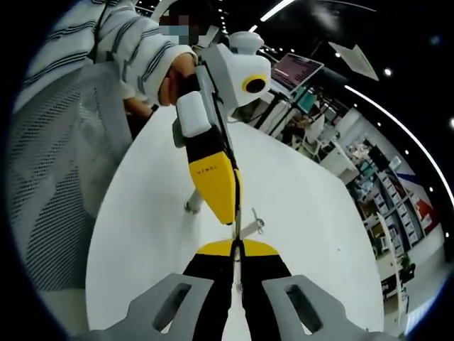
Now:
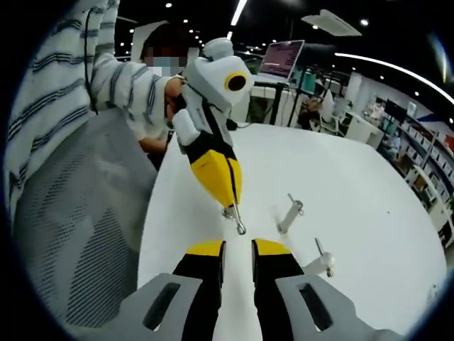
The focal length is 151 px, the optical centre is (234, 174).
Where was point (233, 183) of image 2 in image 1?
moved
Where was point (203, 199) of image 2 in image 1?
[170, 185]
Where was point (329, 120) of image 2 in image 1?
[312, 142]
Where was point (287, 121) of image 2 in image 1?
[272, 128]
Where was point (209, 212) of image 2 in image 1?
[172, 202]
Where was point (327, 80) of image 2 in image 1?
[325, 105]
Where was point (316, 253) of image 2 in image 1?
hidden
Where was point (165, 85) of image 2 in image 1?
[175, 57]
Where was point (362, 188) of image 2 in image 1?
[322, 219]
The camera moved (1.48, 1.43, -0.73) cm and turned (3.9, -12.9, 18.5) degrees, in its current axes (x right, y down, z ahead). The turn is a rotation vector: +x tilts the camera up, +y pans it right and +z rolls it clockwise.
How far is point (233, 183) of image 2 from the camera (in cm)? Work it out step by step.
Same point in image 1: it moved, so can't triangulate
Depth: about 13.7 cm
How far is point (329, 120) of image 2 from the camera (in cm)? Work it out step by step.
Same point in image 1: (312, 142)
Lens distortion: too large to triangulate
Depth: about 184.5 cm
